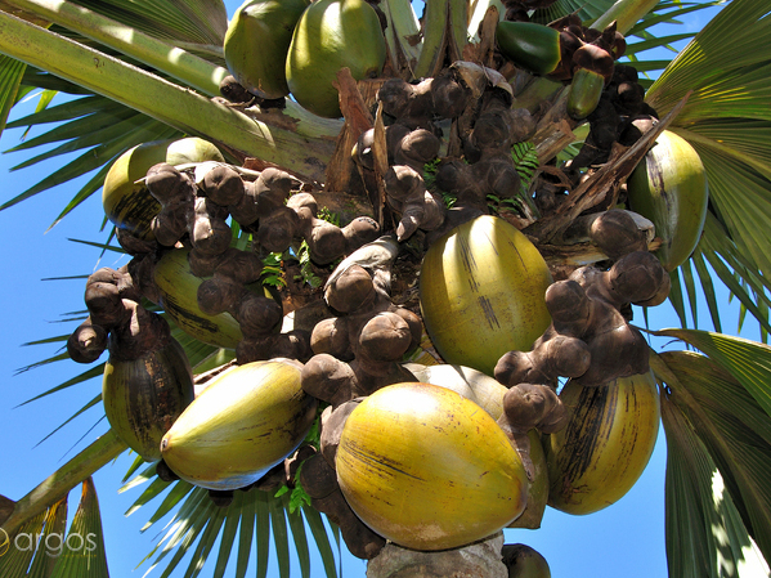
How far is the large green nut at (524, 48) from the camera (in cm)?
224.8
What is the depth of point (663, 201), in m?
2.00
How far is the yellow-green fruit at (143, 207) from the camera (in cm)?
210.5
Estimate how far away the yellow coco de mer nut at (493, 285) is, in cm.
163.8
